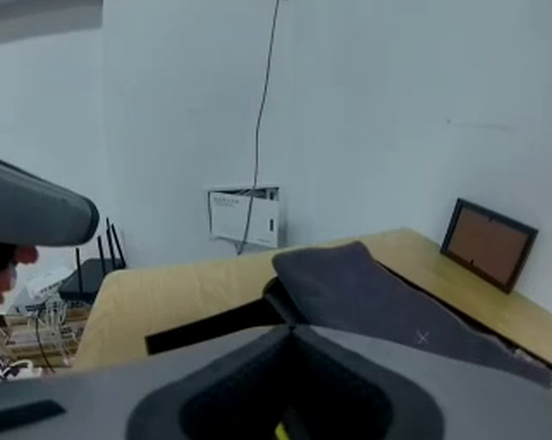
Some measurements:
Any idea how far point [463, 284] is from point [50, 227]? (in centimetres) 48.6 centimeters
I need to know: is point [444, 191] nearer the camera than point [293, 138] is? Answer yes or no. Yes
If I drew a straight line from point [293, 138] to point [171, 55], how long would it be? (in centimetres) 53.2 centimeters
Point [463, 284] vs point [153, 213], which is nearer the lens? Point [463, 284]
